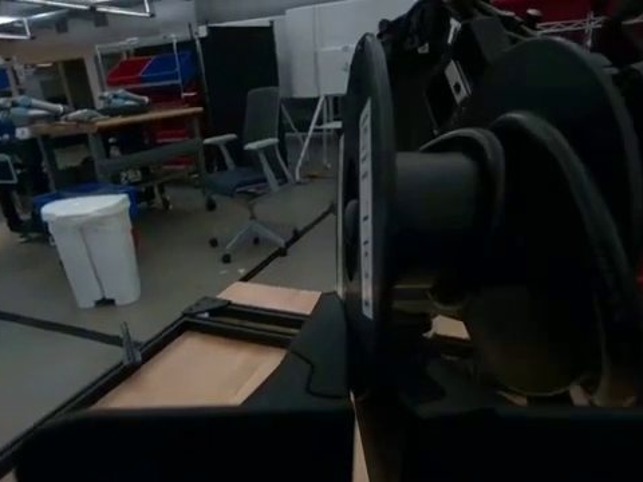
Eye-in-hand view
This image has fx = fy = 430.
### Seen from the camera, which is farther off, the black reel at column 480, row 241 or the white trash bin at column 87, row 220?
The white trash bin

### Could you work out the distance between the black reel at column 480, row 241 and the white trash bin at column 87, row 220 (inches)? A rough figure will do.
100 inches

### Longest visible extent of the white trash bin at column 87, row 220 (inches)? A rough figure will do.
24 inches

